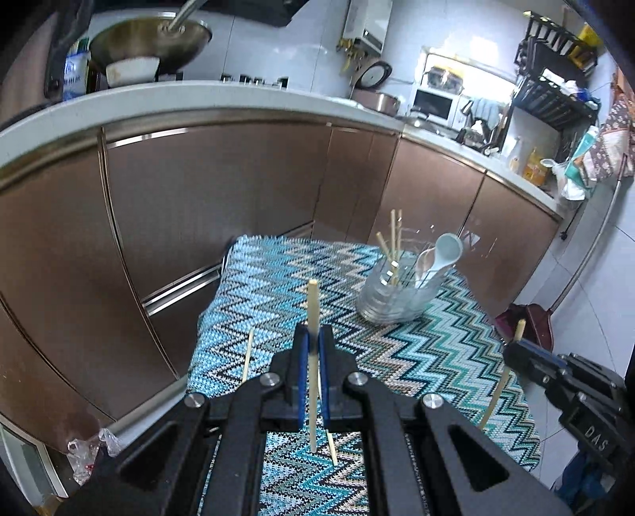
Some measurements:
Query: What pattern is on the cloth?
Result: Zigzag stripes
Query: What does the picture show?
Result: A gripper holds a thin wooden stick over a patterned cloth in a kitchen, with a clear container of utensils and more sticks nearby.
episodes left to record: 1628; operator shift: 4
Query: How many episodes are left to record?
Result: 1628 episodes
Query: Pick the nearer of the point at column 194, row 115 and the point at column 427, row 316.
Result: From the camera's viewpoint, the closer of the point at column 194, row 115 and the point at column 427, row 316 is the point at column 194, row 115.
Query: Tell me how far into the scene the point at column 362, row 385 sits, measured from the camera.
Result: Relative to the camera, the point at column 362, row 385 sits at a depth of 7.6 centimetres.
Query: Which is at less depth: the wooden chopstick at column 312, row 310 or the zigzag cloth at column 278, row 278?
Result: Measured from the camera, the closer of the wooden chopstick at column 312, row 310 and the zigzag cloth at column 278, row 278 is the wooden chopstick.
